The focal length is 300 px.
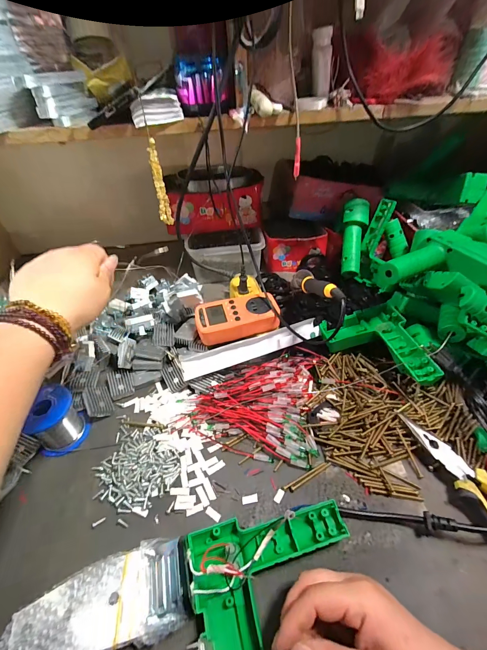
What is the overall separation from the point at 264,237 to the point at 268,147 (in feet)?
0.763

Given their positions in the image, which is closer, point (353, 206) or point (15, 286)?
point (15, 286)

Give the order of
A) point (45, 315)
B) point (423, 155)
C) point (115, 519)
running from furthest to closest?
point (423, 155), point (115, 519), point (45, 315)

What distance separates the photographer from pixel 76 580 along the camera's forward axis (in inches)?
10.61

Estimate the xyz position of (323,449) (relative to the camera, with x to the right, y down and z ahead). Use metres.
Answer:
(0.100, 0.156, 0.369)

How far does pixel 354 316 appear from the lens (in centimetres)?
47.6

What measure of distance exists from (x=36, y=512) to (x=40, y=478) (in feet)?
0.124

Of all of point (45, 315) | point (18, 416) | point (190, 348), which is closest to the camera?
point (18, 416)

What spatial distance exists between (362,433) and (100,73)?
643 millimetres

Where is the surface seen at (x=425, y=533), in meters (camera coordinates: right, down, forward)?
(0.185, 0.211, 0.300)

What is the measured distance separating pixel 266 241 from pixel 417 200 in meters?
0.354

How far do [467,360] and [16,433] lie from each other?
0.519 meters

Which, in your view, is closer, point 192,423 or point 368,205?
point 192,423

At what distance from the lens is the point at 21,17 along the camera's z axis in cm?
45.3

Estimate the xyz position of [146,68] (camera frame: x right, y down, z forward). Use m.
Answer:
(-0.195, -0.515, 0.594)

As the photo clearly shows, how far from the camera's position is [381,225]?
1.809 feet

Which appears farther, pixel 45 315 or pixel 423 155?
pixel 423 155

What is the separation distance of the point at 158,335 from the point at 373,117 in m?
0.452

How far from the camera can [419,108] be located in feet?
1.439

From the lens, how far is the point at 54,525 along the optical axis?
0.323m

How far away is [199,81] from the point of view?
41.1 centimetres

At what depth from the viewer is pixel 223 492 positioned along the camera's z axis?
0.338m

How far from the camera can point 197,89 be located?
1.362 ft
